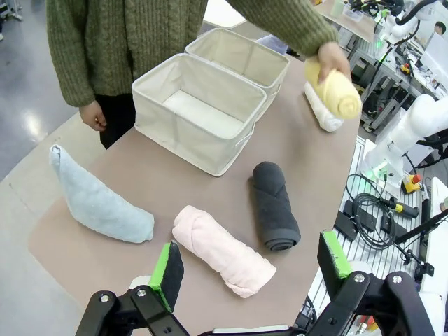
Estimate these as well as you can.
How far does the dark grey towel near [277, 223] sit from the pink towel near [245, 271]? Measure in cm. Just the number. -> 12.5
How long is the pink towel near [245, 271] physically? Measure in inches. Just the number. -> 8.2
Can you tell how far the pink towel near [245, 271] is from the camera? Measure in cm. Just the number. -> 44.0
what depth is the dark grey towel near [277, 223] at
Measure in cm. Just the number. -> 51.0
